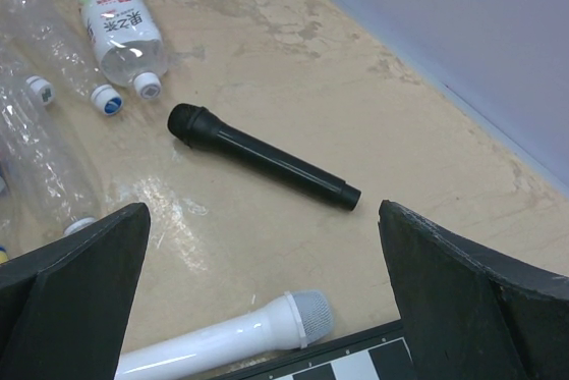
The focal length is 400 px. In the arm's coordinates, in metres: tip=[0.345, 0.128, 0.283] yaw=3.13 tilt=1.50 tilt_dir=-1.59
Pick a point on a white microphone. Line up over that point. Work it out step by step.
White microphone: pixel (297, 319)
Spot straight below the gripper: (247, 343)
Gap right in the image ≈ 0.043 m
Gap up in the image ≈ 0.017 m
Image right, in the arm's axes = (cos(yaw), sin(yaw)) = (cos(3.13), sin(3.13)) = (-1.000, 0.012)
Image up, in the arm's axes = (-sin(yaw), cos(yaw)) = (-0.012, -1.000)
Move = gap right × image right + gap up × image up = 0.043 × (-1.000, 0.012) + 0.017 × (-0.012, -1.000) = (-0.043, -0.016) m
New position = tip + move = (0.345, 0.128) + (-0.043, -0.016) = (0.302, 0.112) m
Distance to move = √((-0.043)² + (-0.016)²) = 0.046 m
Already lined up (within 0.02 m)? 0.046 ≥ 0.02, so no
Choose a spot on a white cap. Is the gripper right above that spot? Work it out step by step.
White cap: pixel (106, 98)
Spot straight below the gripper: (247, 343)
Gap right in the image ≈ -0.176 m
Gap up in the image ≈ 0.267 m
Image right, in the arm's axes = (cos(yaw), sin(yaw)) = (cos(3.13), sin(3.13)) = (-1.000, 0.012)
Image up, in the arm's axes = (-sin(yaw), cos(yaw)) = (-0.012, -1.000)
Move = gap right × image right + gap up × image up = -0.176 × (-1.000, 0.012) + 0.267 × (-0.012, -1.000) = (0.173, -0.269) m
New position = tip + move = (0.345, 0.128) + (0.173, -0.269) = (0.518, -0.141) m
Distance to move = √(0.173² + (-0.269)²) = 0.320 m
Lined up (within 0.02 m)? 0.320 ≥ 0.02, so no
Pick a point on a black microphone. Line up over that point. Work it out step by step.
Black microphone: pixel (193, 125)
Spot straight below the gripper: (247, 343)
Gap right in the image ≈ -0.067 m
Gap up in the image ≈ 0.222 m
Image right, in the arm's axes = (cos(yaw), sin(yaw)) = (cos(3.13), sin(3.13)) = (-1.000, 0.012)
Image up, in the arm's axes = (-sin(yaw), cos(yaw)) = (-0.012, -1.000)
Move = gap right × image right + gap up × image up = -0.067 × (-1.000, 0.012) + 0.222 × (-0.012, -1.000) = (0.064, -0.223) m
New position = tip + move = (0.345, 0.128) + (0.064, -0.223) = (0.409, -0.095) m
Distance to move = √(0.064² + (-0.223)²) = 0.232 m
Already lined up (within 0.02 m)? 0.232 ≥ 0.02, so no
